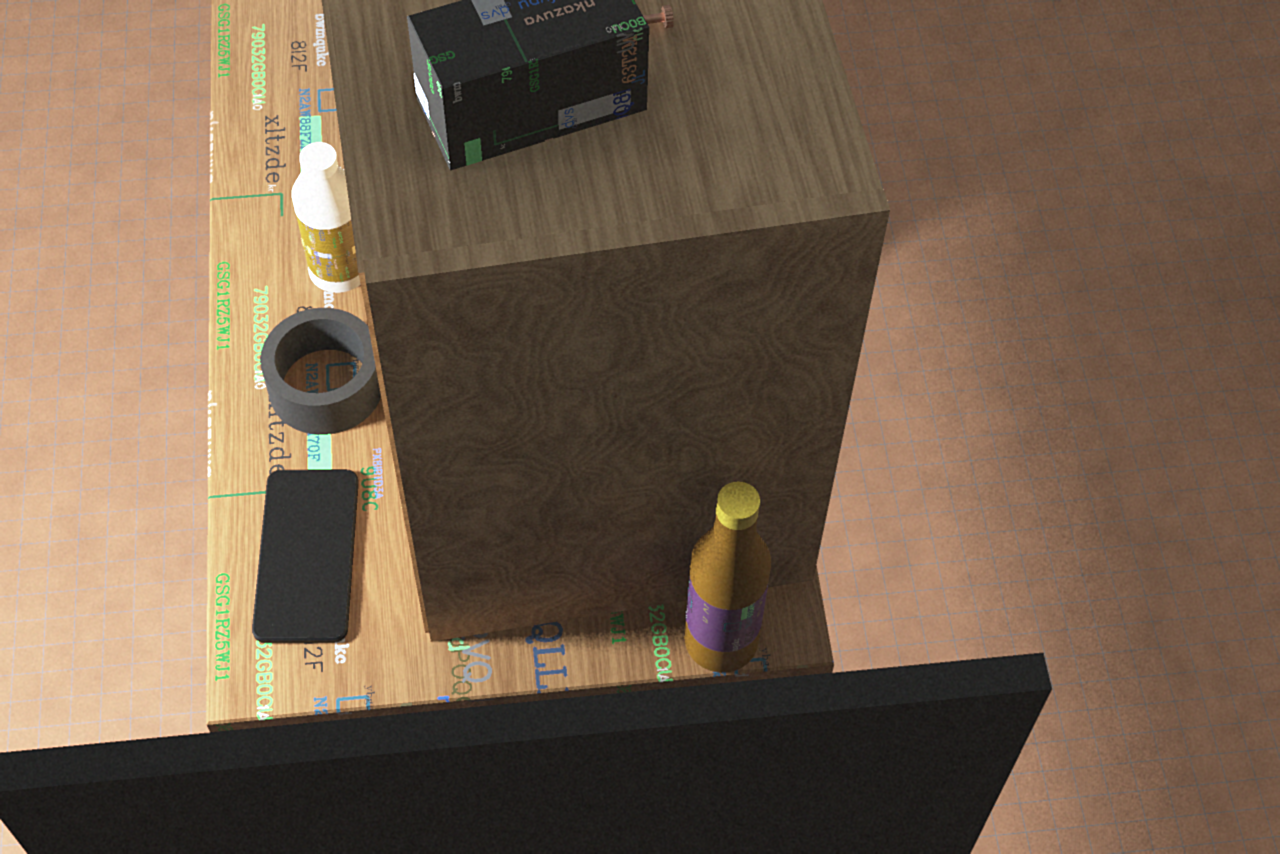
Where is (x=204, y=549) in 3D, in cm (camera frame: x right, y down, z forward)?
(-58.8, 16.5, 258.9)

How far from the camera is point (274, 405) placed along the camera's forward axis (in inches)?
64.79

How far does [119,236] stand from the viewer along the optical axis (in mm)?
2859

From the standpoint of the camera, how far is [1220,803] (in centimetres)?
242.5

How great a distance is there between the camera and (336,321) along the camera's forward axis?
1.65m

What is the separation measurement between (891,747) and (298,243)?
3.090ft

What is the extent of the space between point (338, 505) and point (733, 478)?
376 millimetres

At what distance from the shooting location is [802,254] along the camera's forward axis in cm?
118.3

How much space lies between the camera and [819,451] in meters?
1.40

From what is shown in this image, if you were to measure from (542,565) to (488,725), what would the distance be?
21.21 inches

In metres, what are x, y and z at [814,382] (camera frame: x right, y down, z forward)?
(0.120, -0.031, 1.316)

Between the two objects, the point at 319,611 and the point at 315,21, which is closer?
the point at 319,611

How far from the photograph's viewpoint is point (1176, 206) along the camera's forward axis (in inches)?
115.00

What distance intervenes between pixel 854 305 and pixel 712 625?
1.098ft

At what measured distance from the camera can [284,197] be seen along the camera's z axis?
5.848ft

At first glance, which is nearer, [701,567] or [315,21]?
[701,567]
